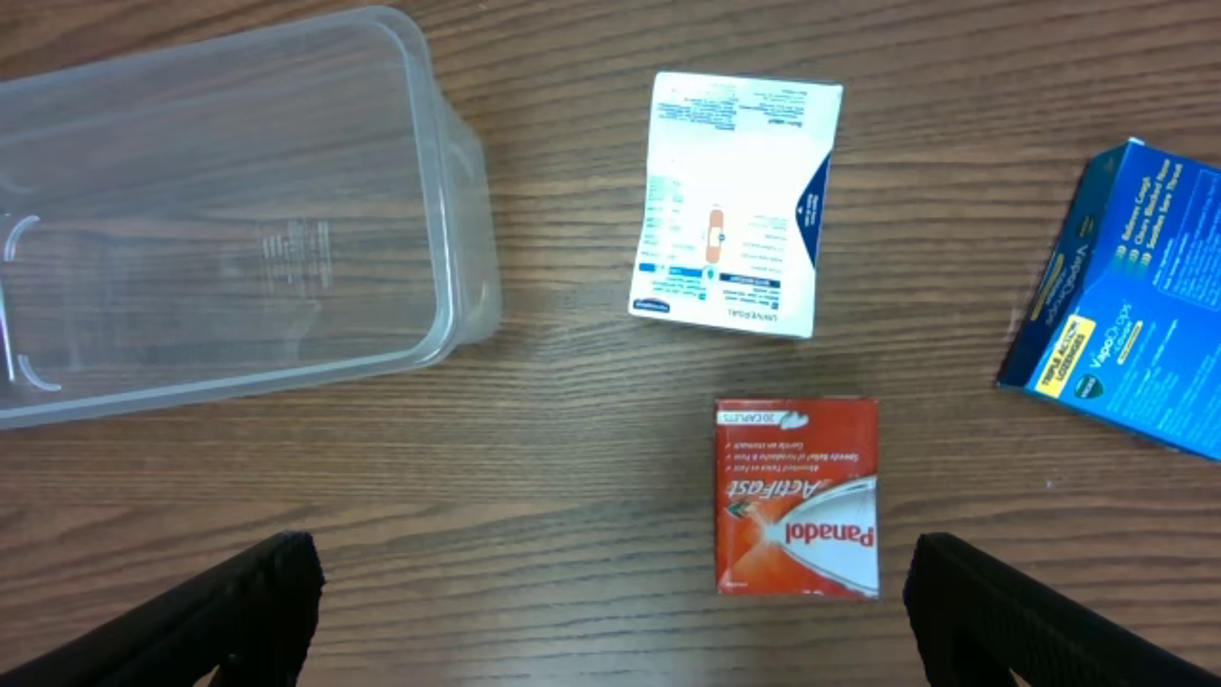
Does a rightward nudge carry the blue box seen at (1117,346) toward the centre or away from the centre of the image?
Away from the centre.
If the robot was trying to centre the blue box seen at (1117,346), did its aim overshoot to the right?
No.
